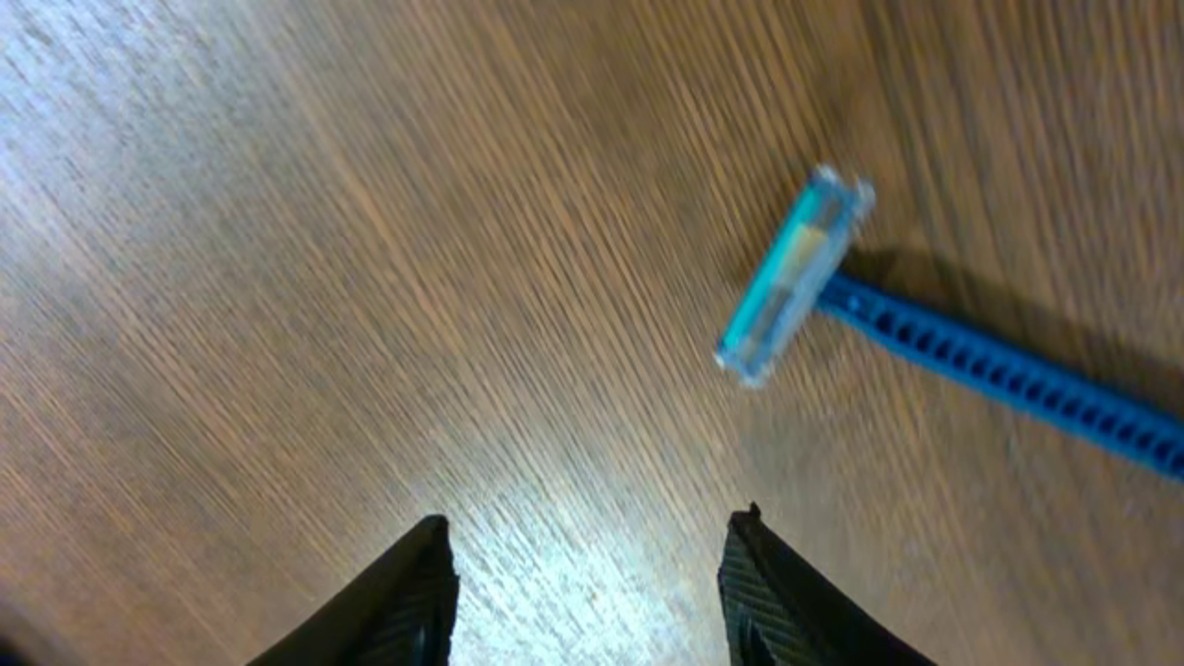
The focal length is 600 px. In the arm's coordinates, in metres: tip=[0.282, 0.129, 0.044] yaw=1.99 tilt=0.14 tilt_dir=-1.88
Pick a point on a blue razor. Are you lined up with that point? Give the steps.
Blue razor: at (800, 280)
Going straight down, the gripper lands at: (613, 392)
Error right in the image: about 0.036 m
Error up in the image: about 0.035 m
Image right, in the arm's axes = (cos(yaw), sin(yaw)) = (cos(1.99), sin(1.99)) = (-0.407, 0.913)
Image up, in the arm's axes = (-sin(yaw), cos(yaw)) = (-0.913, -0.407)
Move = error right * image right + error up * image up = 0.036 * (-0.407, 0.913) + 0.035 * (-0.913, -0.407) = (-0.047, 0.019) m
Target = tip + move = (0.282, 0.129) + (-0.047, 0.019) = (0.235, 0.148) m
Length of the move = sqrt((-0.047)^2 + 0.019^2) = 0.051 m
Lined up (within 0.02 m)? 0.051 >= 0.02, so no
